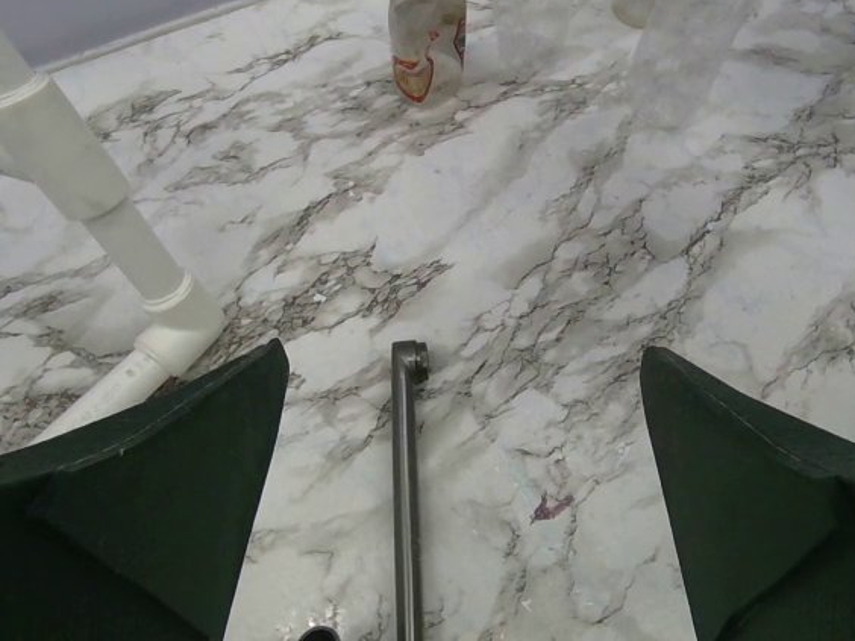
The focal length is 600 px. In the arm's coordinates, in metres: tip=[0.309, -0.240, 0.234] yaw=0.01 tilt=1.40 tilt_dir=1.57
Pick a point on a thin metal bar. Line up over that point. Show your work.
Thin metal bar: at (407, 490)
Where the gripper would land: (467, 511)
Error right in the image ~ -0.032 m
Error up in the image ~ 0.006 m
Image right, in the arm's axes = (cos(yaw), sin(yaw)) = (cos(0.01), sin(0.01)) = (1.000, 0.010)
Image up, in the arm's axes = (-sin(yaw), cos(yaw)) = (-0.010, 1.000)
Move = error right * image right + error up * image up = -0.032 * (1.000, 0.010) + 0.006 * (-0.010, 1.000) = (-0.032, 0.006) m
Goal = tip + move = (0.309, -0.240) + (-0.032, 0.006) = (0.277, -0.234) m
Distance to move = sqrt((-0.032)**2 + 0.006**2) = 0.033 m
Already lined up (within 0.02 m)? 0.033 >= 0.02, so no
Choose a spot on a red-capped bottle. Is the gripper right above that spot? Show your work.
Red-capped bottle: at (426, 20)
Where the gripper would land: (467, 511)
Error right in the image ~ -0.033 m
Error up in the image ~ 0.314 m
Image right, in the arm's axes = (cos(yaw), sin(yaw)) = (cos(0.01), sin(0.01)) = (1.000, 0.010)
Image up, in the arm's axes = (-sin(yaw), cos(yaw)) = (-0.010, 1.000)
Move = error right * image right + error up * image up = -0.033 * (1.000, 0.010) + 0.314 * (-0.010, 1.000) = (-0.036, 0.314) m
Goal = tip + move = (0.309, -0.240) + (-0.036, 0.314) = (0.273, 0.074) m
Distance to move = sqrt((-0.036)**2 + 0.314**2) = 0.316 m
Lined up (within 0.02 m)? 0.316 >= 0.02, so no
